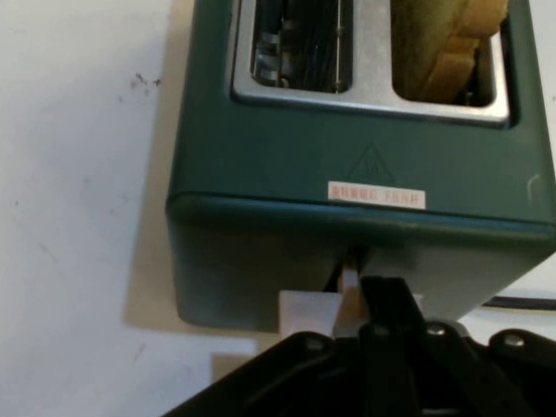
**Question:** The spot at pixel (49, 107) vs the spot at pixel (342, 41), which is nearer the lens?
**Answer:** The spot at pixel (342, 41).

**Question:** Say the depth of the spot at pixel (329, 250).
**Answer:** 19.5 centimeters.

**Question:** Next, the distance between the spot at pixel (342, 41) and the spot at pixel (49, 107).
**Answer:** 21.8 centimeters.

